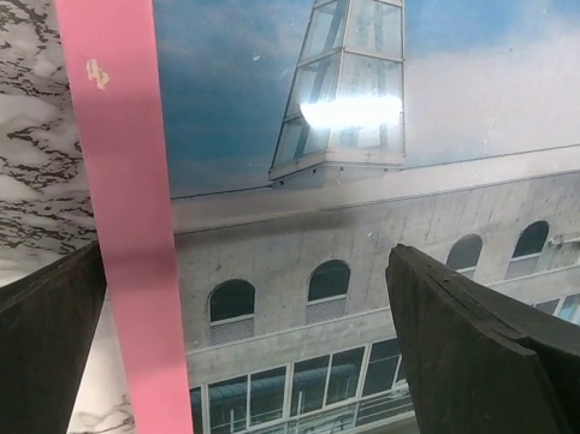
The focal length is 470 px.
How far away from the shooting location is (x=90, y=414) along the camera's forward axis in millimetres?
187

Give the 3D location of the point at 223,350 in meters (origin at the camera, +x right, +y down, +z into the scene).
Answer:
(-0.025, 0.050, 0.177)

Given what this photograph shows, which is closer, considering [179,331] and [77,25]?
[77,25]

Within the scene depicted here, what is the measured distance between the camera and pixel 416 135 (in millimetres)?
156

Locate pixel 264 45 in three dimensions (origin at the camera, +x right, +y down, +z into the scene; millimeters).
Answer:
(-7, -46, 124)

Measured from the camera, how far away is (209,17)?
11.6 centimetres

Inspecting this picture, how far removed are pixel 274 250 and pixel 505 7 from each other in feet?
0.342

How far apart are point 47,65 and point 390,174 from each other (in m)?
0.109

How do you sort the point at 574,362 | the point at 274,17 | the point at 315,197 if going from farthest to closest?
the point at 315,197
the point at 274,17
the point at 574,362

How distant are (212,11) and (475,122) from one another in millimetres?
96

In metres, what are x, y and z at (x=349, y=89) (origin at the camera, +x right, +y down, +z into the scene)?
(0.018, -0.038, 0.140)

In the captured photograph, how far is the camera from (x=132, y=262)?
0.138 meters

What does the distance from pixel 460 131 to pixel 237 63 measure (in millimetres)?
82

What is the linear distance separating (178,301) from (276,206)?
4.4cm

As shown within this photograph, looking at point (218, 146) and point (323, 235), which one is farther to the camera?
point (323, 235)

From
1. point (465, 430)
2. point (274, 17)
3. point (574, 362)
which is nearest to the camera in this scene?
point (574, 362)

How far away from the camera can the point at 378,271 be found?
18.4cm

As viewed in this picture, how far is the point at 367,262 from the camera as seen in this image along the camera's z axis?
179 millimetres

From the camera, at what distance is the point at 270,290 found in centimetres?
17.0

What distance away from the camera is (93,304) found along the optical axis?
0.434ft

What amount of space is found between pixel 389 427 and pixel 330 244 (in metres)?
0.129

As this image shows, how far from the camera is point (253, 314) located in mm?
173
